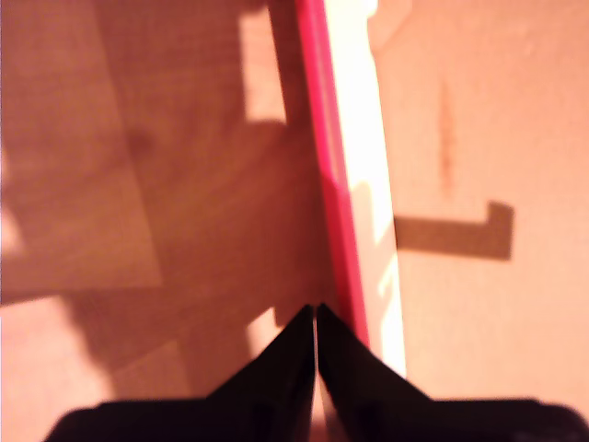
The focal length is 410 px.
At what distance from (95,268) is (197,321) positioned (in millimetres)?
39

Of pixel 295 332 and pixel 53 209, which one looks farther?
pixel 53 209

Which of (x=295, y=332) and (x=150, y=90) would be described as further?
(x=150, y=90)

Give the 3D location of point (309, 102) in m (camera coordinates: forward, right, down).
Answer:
(0.150, 0.002, -0.046)

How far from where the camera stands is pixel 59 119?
130 millimetres

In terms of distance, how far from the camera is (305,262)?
0.522 feet

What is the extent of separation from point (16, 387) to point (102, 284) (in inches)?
1.75

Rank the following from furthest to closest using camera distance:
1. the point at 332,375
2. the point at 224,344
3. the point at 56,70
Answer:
the point at 224,344 > the point at 56,70 > the point at 332,375

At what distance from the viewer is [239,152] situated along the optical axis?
5.75 inches

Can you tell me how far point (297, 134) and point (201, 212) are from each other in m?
0.044

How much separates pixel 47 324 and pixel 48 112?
69mm

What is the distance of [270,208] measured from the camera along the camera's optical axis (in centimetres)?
15.2

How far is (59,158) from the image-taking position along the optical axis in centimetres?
13.2

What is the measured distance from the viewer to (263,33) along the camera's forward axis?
0.142 meters

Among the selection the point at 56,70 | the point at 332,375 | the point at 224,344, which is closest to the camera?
the point at 332,375

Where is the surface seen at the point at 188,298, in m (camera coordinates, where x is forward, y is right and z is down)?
(0.150, -0.042, 0.025)

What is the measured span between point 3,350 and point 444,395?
170mm

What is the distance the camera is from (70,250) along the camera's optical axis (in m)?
0.137

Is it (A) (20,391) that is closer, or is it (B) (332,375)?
(B) (332,375)

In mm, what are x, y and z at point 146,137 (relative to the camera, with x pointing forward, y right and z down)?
(137, -52, -30)

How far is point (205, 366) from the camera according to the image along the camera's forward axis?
0.510ft

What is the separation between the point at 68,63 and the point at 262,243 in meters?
0.084

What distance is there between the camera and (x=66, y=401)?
0.144 meters
